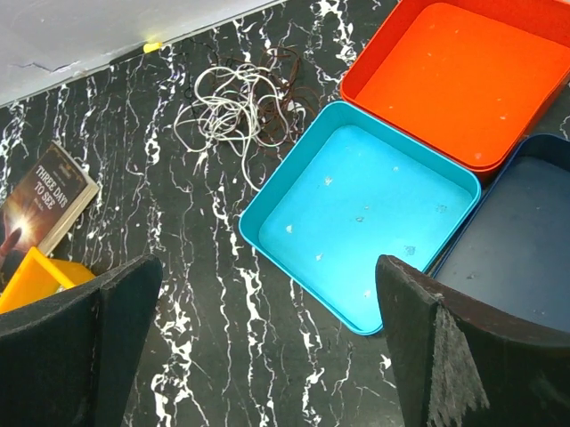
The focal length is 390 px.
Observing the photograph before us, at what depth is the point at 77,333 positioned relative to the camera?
9.0 cm

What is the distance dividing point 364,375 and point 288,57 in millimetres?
408

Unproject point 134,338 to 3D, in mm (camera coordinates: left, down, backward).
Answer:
(48, 40, -124)

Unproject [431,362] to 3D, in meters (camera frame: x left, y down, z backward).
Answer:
(-0.036, 0.037, -0.095)

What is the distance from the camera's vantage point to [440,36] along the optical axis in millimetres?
456

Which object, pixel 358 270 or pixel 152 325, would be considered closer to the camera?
pixel 358 270

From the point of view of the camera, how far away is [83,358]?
0.302 ft

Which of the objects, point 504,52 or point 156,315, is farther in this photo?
point 156,315

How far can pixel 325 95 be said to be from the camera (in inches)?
19.25

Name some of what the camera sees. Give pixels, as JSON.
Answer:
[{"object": "cables", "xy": [240, 102]}]

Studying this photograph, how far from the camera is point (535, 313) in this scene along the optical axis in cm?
35.2

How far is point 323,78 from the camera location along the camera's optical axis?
497mm

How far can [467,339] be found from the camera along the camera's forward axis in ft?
0.25

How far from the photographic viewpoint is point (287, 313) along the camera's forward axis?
434 mm

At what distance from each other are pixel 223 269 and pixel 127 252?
0.499 ft

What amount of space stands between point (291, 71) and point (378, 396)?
1.325ft

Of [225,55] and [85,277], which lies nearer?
[85,277]

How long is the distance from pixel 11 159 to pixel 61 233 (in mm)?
212
